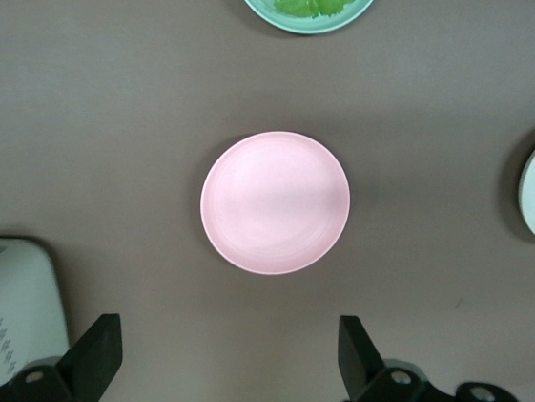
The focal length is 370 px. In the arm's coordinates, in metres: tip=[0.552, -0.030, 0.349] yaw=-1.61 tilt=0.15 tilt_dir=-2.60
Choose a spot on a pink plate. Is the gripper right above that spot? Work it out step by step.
Pink plate: pixel (276, 193)
Spot straight below the gripper: (223, 191)
Gap right in the image: about 0.071 m
Gap up in the image: about -0.006 m
Image right, in the arm's axes = (cos(yaw), sin(yaw)) = (cos(-1.61), sin(-1.61)) = (-0.039, -0.999)
Image up, in the arm's axes = (-sin(yaw), cos(yaw)) = (0.999, -0.039)
Move = gap right * image right + gap up * image up = 0.071 * (-0.039, -0.999) + (-0.006) * (0.999, -0.039) = (-0.009, -0.071) m
Target = tip + move = (0.552, -0.030) + (-0.009, -0.071) = (0.543, -0.101) m
Distance to move = sqrt((-0.009)^2 + (-0.071)^2) = 0.072 m
Lined up (within 0.02 m)? 0.072 >= 0.02, so no
